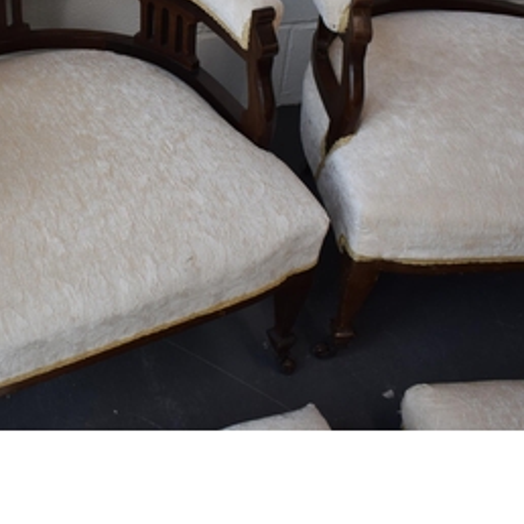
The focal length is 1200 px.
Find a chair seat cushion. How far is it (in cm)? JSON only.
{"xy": [68, 218], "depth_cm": 141.7}
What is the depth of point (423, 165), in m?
1.529
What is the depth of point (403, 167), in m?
1.527
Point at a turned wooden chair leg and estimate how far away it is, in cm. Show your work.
Position in the image: (348, 303)
Endpoints: (330, 356), (364, 263)
Apparent size = √((364 - 330)² + (356 - 263)²) = 99 px
Physical size ≈ 13.3 cm
Distance = focal length · physical size / apparent size = 1200 · 13.3 / 99 = 161.2 cm
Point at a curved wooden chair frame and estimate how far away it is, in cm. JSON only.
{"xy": [15, 35], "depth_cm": 172.4}
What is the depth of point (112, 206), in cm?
143.5
